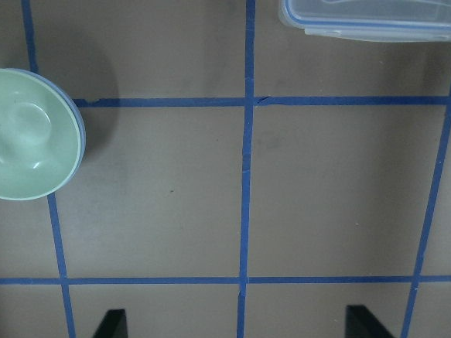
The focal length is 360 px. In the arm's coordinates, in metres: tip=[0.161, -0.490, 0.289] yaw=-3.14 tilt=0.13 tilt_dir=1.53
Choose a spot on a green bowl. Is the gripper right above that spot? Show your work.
Green bowl: at (22, 134)
Going straight down, the gripper lands at: (218, 176)
Gap right in the image ≈ -0.229 m
Gap up in the image ≈ 0.057 m
Image right, in the arm's axes = (cos(yaw), sin(yaw)) = (cos(-3.14), sin(-3.14)) = (-1.000, -0.002)
Image up, in the arm's axes = (-sin(yaw), cos(yaw)) = (0.002, -1.000)
Move = gap right × image right + gap up × image up = -0.229 × (-1.000, -0.002) + 0.057 × (0.002, -1.000) = (0.229, -0.057) m
Goal = tip + move = (0.161, -0.490) + (0.229, -0.057) = (0.390, -0.547) m
Length of the move = √(0.229² + (-0.057)²) = 0.236 m
Lined up (within 0.02 m)? 0.236 ≥ 0.02, so no
